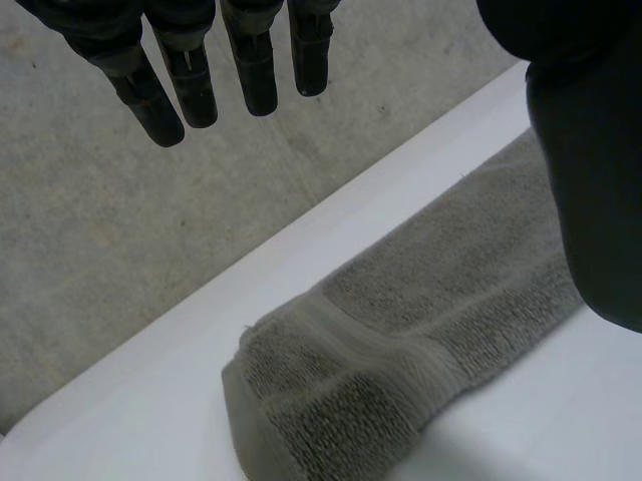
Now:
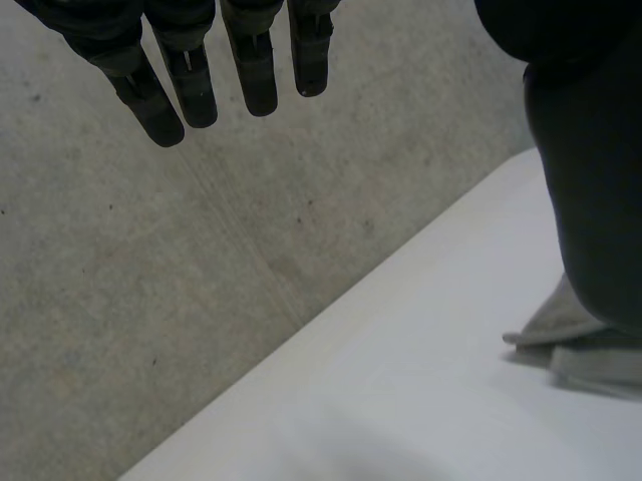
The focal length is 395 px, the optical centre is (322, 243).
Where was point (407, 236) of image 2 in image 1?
[421, 126]
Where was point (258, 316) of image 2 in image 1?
[277, 189]
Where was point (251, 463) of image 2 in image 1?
[279, 293]
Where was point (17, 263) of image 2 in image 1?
[52, 118]
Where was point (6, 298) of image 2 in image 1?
[46, 151]
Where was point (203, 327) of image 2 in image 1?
[226, 195]
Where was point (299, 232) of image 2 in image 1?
[318, 112]
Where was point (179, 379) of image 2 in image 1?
[205, 240]
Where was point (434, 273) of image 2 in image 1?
[448, 150]
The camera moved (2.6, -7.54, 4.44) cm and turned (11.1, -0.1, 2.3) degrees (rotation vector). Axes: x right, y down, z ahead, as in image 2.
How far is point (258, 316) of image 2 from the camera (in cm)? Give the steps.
Match in image 1: (277, 189)
Lens distortion: small
Without the rotation = (277, 189) rotated by (-11.1, 0.1, -2.3) degrees = (277, 268)
Parallax in y = 268 − 316 = -48 px
Pixels from centre = 268 − 243 = 25 px
Depth = (focal length × move down − pixels from centre × move ahead) ÷ parallax = (395 × (-7.54) − 25 × 4.44) ÷ (-48) = (-2978.3 − 111) ÷ (-48) = -3089.3 ÷ (-48) = 64.4 cm
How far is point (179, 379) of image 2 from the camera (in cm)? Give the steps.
Match in image 1: (205, 240)
Lens distortion: small
Without the rotation = (205, 240) rotated by (-11.1, 0.1, -2.3) degrees = (205, 322)
Parallax in y = 322 − 379 = -57 px
Pixels from centre = 322 − 243 = 79 px
Depth = (focal length × move down − pixels from centre × move ahead) ÷ parallax = (395 × (-7.54) − 79 × 4.44) ÷ (-57) = (-2978.3 − 350.76) ÷ (-57) = -3329.06 ÷ (-57) = 58.4 cm
